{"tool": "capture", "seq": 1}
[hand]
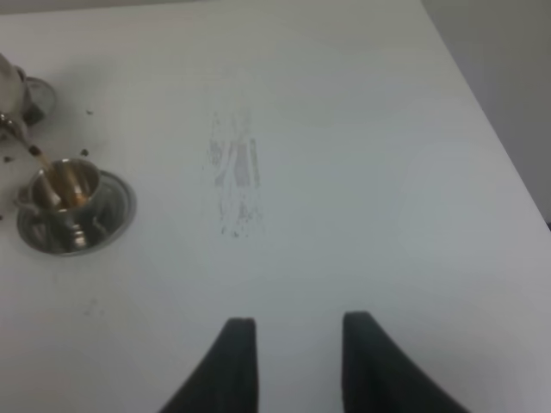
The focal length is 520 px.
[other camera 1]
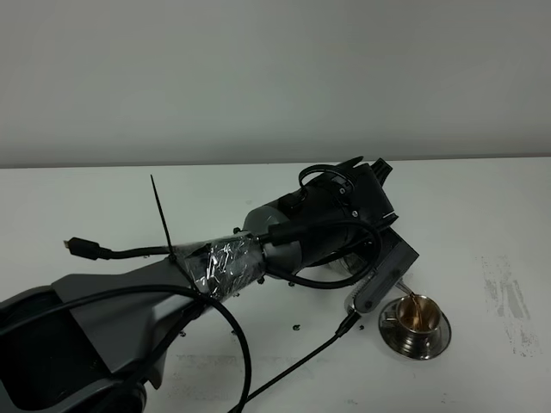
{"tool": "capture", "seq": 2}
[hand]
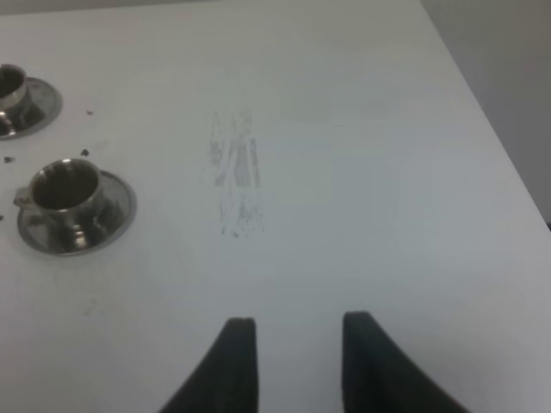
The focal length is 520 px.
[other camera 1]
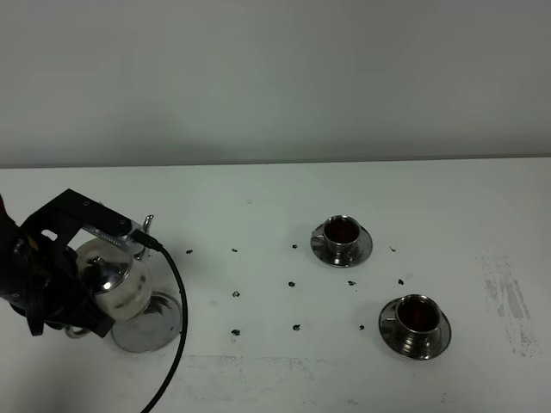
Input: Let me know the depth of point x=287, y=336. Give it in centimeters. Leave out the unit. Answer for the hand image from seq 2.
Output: 39.3
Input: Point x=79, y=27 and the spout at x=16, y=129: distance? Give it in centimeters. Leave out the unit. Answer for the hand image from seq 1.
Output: 19.8
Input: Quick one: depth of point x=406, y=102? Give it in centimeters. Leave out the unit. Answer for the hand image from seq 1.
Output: 57.1
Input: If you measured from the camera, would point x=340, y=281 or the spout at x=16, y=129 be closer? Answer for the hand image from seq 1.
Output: point x=340, y=281
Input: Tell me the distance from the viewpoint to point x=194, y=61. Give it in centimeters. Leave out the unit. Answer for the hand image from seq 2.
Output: 61.5
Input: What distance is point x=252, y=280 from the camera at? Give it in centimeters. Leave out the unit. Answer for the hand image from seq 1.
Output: 42.4
